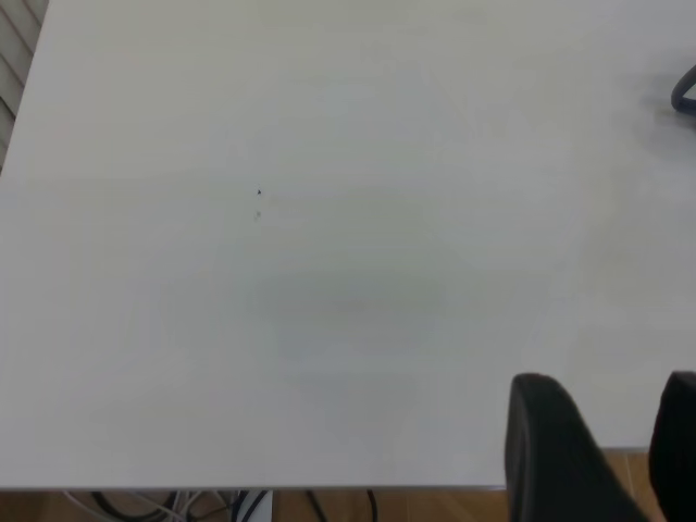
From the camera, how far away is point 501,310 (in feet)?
1.630

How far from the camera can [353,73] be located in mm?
603

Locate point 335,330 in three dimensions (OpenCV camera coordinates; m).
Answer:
(-0.015, 0.045, 0.491)

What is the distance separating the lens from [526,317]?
0.494 m

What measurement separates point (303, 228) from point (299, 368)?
0.116 m

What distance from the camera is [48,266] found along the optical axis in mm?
516

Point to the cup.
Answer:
(685,94)

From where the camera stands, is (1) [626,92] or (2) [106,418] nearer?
(2) [106,418]

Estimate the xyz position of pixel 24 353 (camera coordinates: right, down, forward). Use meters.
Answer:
(-0.238, 0.061, 0.484)

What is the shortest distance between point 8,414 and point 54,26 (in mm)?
370

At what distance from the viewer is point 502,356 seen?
48.1 centimetres

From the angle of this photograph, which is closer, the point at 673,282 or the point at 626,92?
the point at 673,282

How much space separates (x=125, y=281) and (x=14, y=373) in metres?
0.099

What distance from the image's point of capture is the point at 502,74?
1.974ft

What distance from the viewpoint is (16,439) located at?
0.457 meters

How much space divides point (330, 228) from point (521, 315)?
162 millimetres

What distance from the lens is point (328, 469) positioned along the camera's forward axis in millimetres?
447

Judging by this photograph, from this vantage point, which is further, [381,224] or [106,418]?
[381,224]
